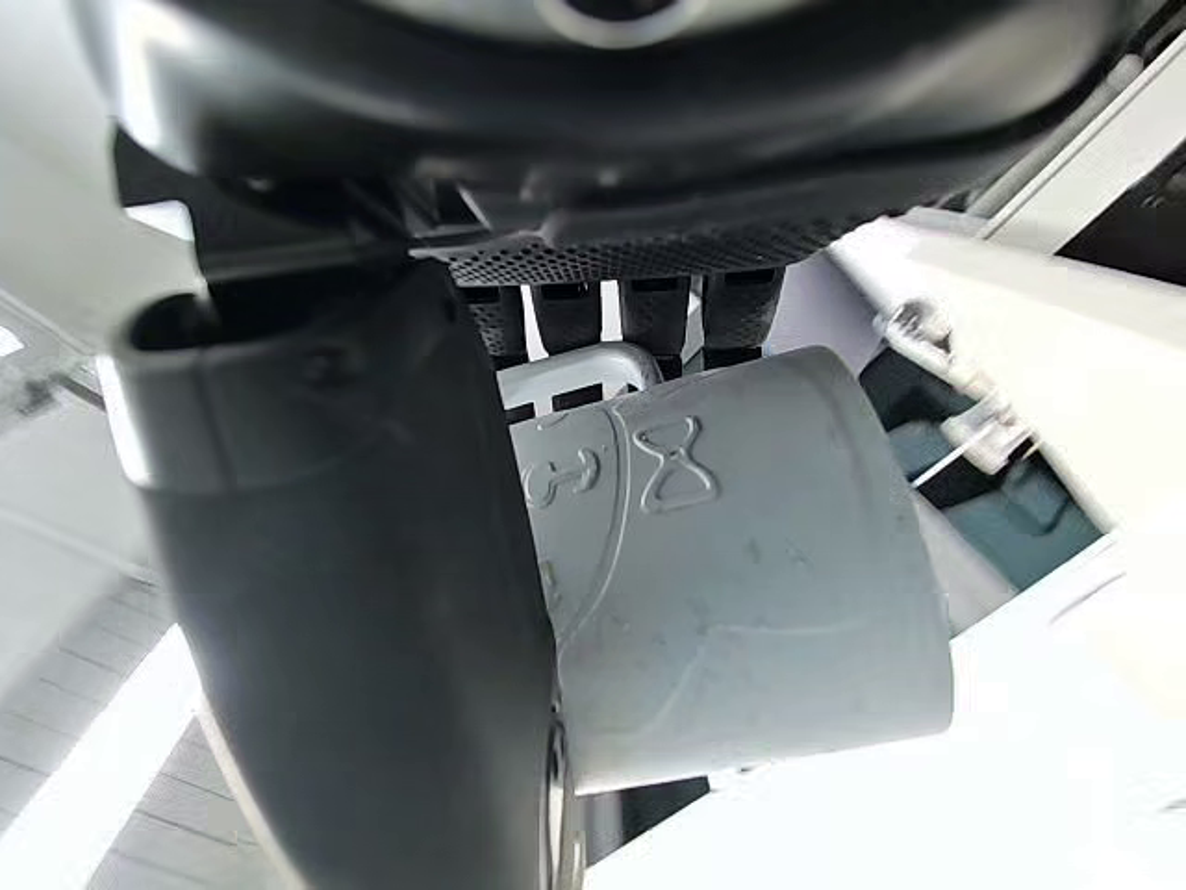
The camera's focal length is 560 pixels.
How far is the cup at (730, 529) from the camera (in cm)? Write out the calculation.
Actual size ≈ 6.2 cm
Opposite edges: (702, 374), (772, 759)
Size in the image = √((772 − 702)² + (759 − 374)²) = 391 px
Distance from the camera = focal length × actual size ÷ size in the image = 560 × 6.2 ÷ 391 = 8.9 cm
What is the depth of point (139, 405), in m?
0.043
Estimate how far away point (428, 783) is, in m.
0.055
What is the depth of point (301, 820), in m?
0.051
